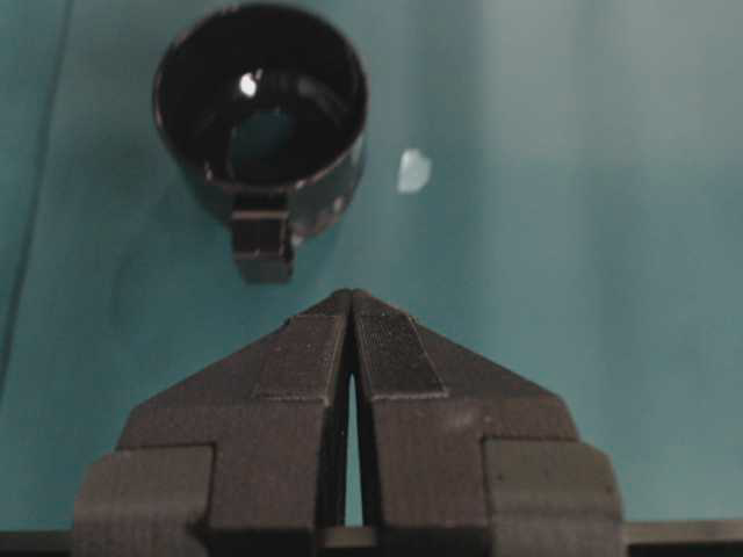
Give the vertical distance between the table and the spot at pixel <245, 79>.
around 2.0 centimeters
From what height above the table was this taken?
around 28.0 centimeters
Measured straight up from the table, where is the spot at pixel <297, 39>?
around 4.6 centimeters
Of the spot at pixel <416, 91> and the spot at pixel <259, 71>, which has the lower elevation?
the spot at pixel <416, 91>
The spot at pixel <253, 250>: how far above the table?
around 6.0 centimeters
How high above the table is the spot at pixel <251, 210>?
around 6.1 centimeters
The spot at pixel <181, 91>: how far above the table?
around 4.4 centimeters
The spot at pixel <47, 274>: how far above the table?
around 0.0 centimeters
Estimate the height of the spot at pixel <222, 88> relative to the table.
around 2.3 centimeters
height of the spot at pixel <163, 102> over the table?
around 5.5 centimeters
